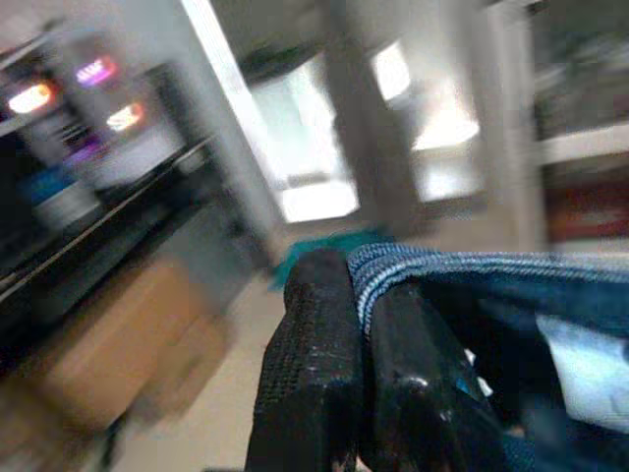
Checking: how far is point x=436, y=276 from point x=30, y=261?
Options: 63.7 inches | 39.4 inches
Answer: 39.4 inches
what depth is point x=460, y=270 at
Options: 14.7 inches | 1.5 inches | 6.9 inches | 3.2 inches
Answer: 3.2 inches
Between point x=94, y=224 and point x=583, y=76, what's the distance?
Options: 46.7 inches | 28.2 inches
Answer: 46.7 inches
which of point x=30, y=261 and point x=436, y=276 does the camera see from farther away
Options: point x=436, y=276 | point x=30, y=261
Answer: point x=30, y=261
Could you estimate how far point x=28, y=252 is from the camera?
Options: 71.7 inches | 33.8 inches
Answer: 33.8 inches
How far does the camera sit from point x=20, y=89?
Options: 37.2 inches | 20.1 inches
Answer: 37.2 inches
